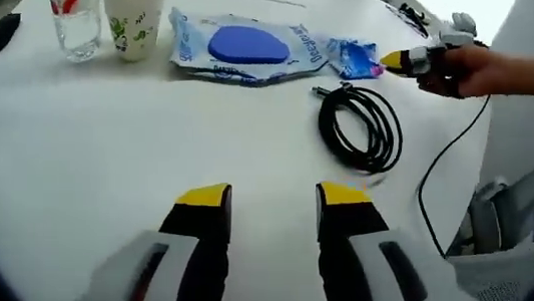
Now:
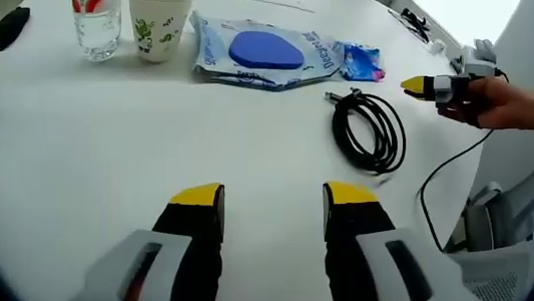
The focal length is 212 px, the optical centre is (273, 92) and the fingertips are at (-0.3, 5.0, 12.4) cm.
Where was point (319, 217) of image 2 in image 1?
[312, 217]
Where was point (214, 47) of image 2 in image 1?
[193, 43]
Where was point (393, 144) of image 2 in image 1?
[388, 141]
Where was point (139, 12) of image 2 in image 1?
[113, 10]
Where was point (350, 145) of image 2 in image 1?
[338, 142]
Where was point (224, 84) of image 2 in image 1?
[202, 81]
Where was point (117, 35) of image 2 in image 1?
[96, 35]
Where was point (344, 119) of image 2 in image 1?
[331, 115]
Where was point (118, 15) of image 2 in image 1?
[96, 15]
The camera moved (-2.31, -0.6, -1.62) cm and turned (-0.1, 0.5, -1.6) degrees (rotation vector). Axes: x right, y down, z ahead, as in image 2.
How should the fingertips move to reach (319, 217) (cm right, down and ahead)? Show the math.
In image 1: (312, 217)
Lens distortion: too large to triangulate
Depth ≈ 16.0 cm
Right of the camera ≈ 4.0 cm
Down from the camera ≈ 11.0 cm
From the fingertips = (right, down, depth) − fingertips = (4.0, 11.0, 16.0) − (-0.3, 5.0, 12.4) = (4.3, 6.0, 3.6) cm
Is that point where the fingertips would close? no
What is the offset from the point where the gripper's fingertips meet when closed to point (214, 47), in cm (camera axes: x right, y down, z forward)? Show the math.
In image 1: (193, 43)
Lens distortion: too large to triangulate
Depth ≈ 25.0 cm
Right of the camera ≈ -7.2 cm
Down from the camera ≈ -5.5 cm
From the fingertips = (right, down, depth) − fingertips = (-7.2, -5.5, 25.0) − (-0.3, 5.0, 12.4) = (-6.9, -10.5, 12.6) cm
Is that point where the fingertips would close? no
